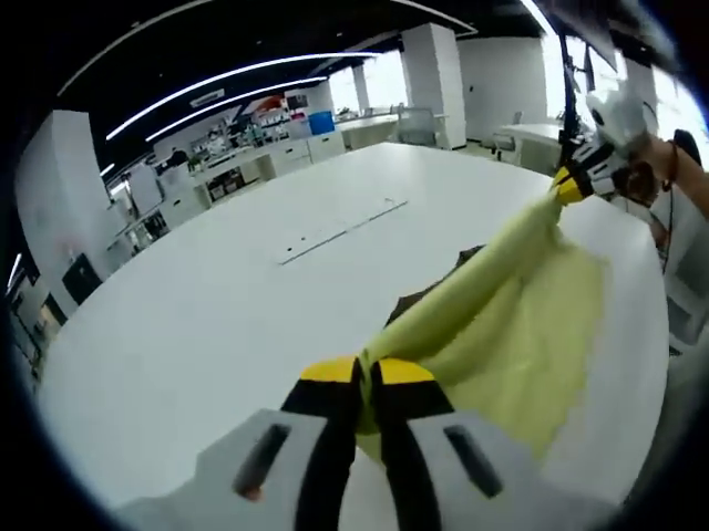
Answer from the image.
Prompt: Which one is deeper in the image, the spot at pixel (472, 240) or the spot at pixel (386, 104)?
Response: For the spot at pixel (386, 104) versus the spot at pixel (472, 240), the deeper object is the spot at pixel (386, 104).

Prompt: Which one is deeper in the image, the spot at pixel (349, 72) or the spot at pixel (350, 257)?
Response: For the spot at pixel (350, 257) versus the spot at pixel (349, 72), the deeper object is the spot at pixel (349, 72).

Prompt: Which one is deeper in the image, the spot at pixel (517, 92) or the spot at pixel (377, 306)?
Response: For the spot at pixel (377, 306) versus the spot at pixel (517, 92), the deeper object is the spot at pixel (517, 92).

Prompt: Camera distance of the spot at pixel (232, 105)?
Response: Relative to the camera, the spot at pixel (232, 105) sits at a depth of 434 cm.

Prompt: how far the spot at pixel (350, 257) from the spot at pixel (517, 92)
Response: Straight-line distance, the spot at pixel (350, 257) to the spot at pixel (517, 92): 479 cm.

